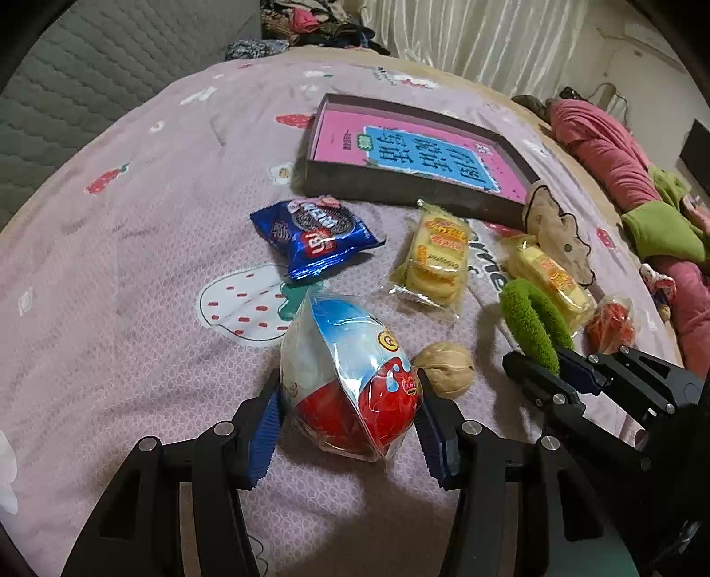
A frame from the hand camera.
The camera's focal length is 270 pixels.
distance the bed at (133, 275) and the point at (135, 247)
1.2 inches.

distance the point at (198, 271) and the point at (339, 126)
11.0 inches.

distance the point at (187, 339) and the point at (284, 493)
3.7 inches.

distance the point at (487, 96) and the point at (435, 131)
35.3 inches.

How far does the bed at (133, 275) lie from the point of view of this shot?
5.7 inches.

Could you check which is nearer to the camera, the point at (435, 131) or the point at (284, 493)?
The point at (284, 493).

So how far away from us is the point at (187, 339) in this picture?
5.2 inches.

